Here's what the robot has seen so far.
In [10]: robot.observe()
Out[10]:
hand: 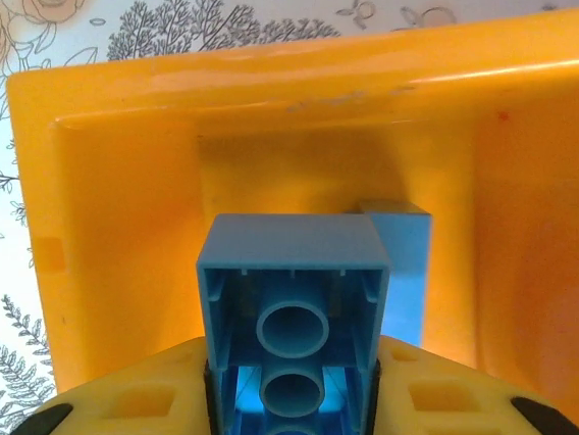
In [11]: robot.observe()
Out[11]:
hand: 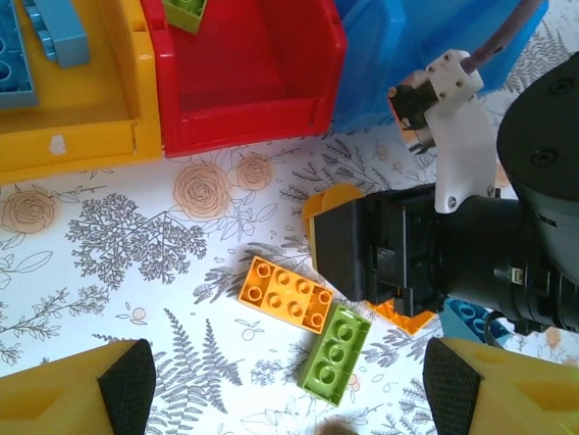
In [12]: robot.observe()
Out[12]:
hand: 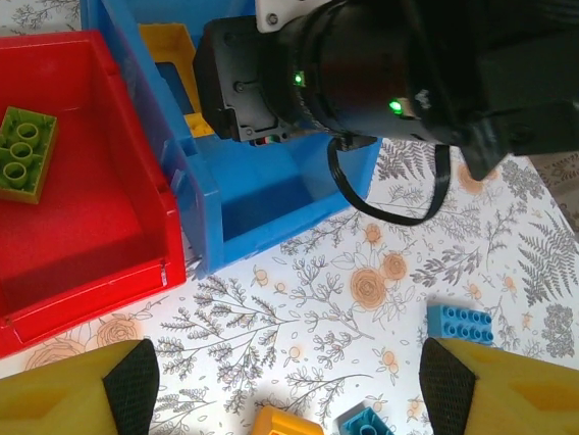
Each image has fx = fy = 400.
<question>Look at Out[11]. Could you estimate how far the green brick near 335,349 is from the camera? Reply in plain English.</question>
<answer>About 28.8 centimeters from the camera.</answer>
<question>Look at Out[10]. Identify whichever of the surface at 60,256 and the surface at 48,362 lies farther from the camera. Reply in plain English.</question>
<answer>Farther: the surface at 48,362</answer>
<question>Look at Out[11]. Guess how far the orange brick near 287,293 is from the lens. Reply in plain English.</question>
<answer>I'd estimate 26.9 centimeters.</answer>
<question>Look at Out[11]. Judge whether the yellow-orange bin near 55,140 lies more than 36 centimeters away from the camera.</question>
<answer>No</answer>
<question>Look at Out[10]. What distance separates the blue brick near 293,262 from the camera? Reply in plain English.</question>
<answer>Close to 6.6 centimeters.</answer>
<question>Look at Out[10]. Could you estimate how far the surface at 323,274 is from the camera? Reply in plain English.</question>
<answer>It's about 7.9 centimeters away.</answer>
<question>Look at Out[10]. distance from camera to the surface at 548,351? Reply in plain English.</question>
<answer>About 9.9 centimeters.</answer>
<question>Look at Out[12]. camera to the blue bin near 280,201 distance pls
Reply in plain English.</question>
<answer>Roughly 36.7 centimeters.</answer>
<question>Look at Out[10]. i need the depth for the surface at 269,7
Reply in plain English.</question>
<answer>Roughly 13.9 centimeters.</answer>
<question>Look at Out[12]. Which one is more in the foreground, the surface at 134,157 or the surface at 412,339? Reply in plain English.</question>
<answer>The surface at 134,157 is closer.</answer>
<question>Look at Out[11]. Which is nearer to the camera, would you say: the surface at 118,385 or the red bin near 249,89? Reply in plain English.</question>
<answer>The surface at 118,385 is the nearer one.</answer>
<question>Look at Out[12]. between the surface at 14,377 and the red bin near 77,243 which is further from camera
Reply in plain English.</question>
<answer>The farther one is the red bin near 77,243.</answer>
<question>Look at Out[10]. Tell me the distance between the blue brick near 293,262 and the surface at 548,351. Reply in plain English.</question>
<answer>Close to 7.6 centimeters.</answer>
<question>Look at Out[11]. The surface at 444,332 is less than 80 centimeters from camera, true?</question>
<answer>Yes</answer>
